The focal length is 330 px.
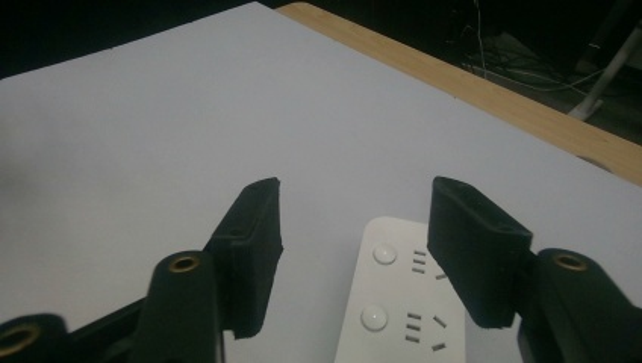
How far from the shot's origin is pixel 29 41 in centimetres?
40.9

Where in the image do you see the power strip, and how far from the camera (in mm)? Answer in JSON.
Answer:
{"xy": [402, 303], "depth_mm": 190}

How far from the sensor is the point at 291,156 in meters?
0.316

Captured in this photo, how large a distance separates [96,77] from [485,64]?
1.876 m

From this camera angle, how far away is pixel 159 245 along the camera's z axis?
249 millimetres

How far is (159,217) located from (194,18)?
39.1 cm

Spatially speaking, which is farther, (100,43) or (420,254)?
(100,43)

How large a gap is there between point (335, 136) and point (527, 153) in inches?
7.48

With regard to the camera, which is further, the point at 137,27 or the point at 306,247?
the point at 137,27

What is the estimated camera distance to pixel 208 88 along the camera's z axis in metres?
0.391

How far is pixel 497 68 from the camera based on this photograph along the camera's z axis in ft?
5.762

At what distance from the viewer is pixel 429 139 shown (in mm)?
333

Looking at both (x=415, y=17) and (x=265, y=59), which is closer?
(x=265, y=59)

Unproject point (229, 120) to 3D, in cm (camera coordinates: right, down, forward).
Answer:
(-9.7, -6.5, 35.1)

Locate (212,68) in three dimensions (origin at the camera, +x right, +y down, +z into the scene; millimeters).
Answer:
(-138, -144, 421)

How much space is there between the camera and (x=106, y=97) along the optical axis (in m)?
0.376

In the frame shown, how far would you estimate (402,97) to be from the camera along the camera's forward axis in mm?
382

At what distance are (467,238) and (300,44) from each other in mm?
445
